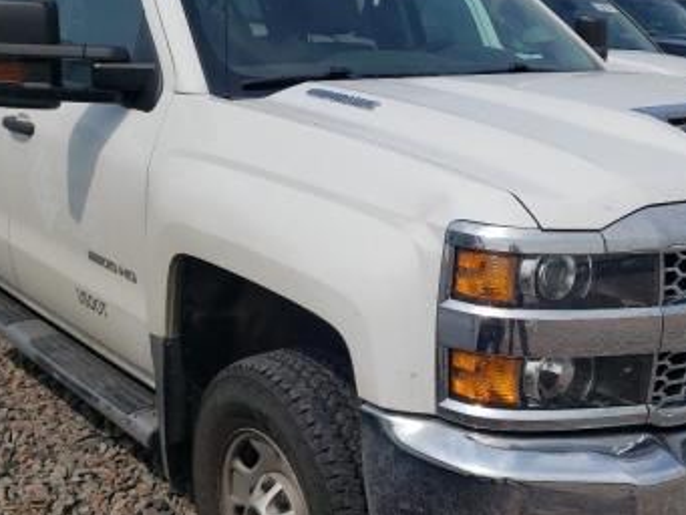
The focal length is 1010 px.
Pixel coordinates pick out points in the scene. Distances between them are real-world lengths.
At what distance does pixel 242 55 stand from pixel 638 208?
145cm

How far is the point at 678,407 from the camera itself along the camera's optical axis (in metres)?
2.06

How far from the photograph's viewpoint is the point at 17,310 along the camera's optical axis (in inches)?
166

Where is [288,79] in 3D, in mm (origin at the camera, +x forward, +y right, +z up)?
(2968, -155, 516)

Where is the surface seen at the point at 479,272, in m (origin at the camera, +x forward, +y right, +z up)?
(1.97, 0.27, -0.03)

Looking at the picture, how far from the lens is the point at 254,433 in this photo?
8.30 feet

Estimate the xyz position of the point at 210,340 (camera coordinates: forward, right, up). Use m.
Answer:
(2.98, -0.38, -0.24)

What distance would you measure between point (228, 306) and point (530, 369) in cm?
120

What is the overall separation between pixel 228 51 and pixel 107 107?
1.45 feet

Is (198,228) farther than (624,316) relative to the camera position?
Yes

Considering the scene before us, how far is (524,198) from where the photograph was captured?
200 centimetres

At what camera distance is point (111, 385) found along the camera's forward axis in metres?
3.37

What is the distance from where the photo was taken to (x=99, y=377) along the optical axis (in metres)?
3.44

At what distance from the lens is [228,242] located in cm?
252

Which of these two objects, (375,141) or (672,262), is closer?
(672,262)

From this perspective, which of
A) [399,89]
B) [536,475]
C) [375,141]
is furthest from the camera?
[399,89]

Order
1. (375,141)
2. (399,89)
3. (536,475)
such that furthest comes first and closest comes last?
(399,89), (375,141), (536,475)

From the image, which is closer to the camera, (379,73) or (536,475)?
(536,475)

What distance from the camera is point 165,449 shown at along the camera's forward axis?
2.99 m

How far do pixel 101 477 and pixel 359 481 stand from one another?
180 cm

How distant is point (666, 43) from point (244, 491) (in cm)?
947

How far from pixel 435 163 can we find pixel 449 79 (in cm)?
95

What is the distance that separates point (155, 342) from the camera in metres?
2.92
